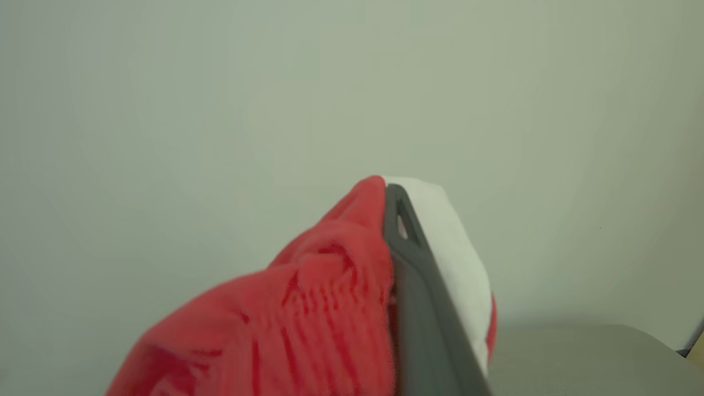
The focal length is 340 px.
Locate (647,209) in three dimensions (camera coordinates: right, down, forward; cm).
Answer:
(54.3, 2.2, 60.5)

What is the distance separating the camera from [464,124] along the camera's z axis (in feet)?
1.631

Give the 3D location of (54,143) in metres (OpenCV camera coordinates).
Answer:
(-0.371, -0.067, 0.431)

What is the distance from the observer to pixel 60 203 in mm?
467

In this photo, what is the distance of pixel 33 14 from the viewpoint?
1.181 feet

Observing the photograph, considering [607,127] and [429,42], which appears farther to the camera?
[607,127]

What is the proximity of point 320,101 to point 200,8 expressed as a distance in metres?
0.171

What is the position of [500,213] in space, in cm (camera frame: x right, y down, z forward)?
(25.5, 2.6, 58.2)

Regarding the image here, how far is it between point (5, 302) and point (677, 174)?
1.116m

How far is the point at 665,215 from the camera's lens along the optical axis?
2.015 feet

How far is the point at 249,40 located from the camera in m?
0.405

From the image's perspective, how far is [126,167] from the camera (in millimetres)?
458

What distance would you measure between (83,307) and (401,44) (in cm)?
61.8

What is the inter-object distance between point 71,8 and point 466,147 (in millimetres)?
517

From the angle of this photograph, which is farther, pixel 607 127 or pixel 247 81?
pixel 607 127

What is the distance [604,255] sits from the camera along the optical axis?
649mm

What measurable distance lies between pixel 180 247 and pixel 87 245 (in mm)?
124

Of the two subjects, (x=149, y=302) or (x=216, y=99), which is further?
(x=149, y=302)

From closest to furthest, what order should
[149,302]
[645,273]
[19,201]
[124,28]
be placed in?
[124,28]
[19,201]
[149,302]
[645,273]

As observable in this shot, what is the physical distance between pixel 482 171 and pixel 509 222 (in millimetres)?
120

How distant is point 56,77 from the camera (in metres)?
0.395

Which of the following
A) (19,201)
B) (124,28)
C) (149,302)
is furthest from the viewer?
(149,302)

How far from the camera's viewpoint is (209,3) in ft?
1.243
